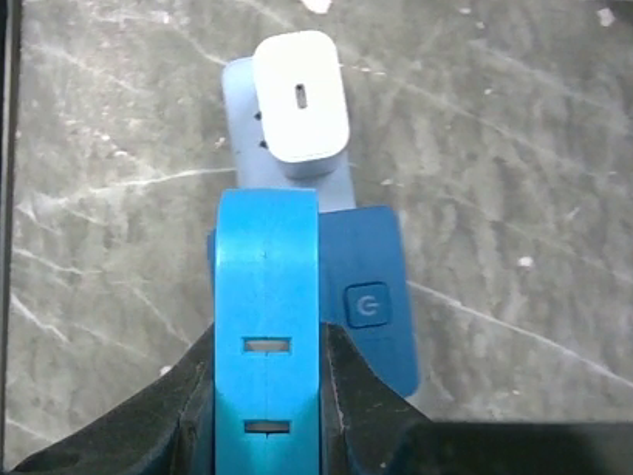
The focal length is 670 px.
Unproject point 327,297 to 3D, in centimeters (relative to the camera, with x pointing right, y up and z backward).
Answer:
(0.3, -1.8, -20.4)

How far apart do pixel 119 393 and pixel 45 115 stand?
12.6cm

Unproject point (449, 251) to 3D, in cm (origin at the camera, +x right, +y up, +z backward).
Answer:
(5.7, -0.6, -29.1)

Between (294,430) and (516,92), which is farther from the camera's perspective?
(516,92)

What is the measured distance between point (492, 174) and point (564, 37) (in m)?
0.067

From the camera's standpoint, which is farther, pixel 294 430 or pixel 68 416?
pixel 68 416

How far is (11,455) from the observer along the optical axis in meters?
0.287

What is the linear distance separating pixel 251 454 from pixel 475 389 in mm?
202

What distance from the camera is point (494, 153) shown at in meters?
0.293

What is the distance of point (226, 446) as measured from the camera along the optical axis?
0.349ft

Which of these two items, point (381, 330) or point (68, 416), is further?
point (68, 416)

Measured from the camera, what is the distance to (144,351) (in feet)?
0.949

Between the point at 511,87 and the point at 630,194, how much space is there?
6.9 centimetres

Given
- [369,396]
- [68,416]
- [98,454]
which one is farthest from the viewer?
[68,416]

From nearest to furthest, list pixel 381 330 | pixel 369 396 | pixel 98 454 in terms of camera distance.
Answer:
pixel 98 454 → pixel 369 396 → pixel 381 330

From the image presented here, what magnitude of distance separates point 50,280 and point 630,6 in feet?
0.916

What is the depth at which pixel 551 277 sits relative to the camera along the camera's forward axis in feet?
0.954

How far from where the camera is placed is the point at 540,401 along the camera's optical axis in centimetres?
28.9

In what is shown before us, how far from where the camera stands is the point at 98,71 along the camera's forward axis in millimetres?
294

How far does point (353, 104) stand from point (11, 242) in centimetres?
16.1

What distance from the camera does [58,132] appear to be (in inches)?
11.53

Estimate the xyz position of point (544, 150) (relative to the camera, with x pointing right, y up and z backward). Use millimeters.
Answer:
(98, 37, -293)

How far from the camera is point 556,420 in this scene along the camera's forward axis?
0.288m
